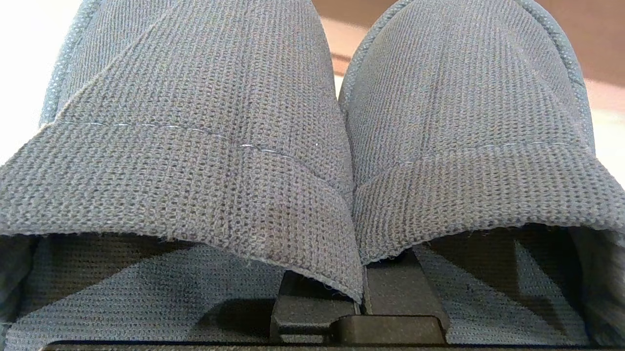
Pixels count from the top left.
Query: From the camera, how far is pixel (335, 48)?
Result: about 60.1 centimeters
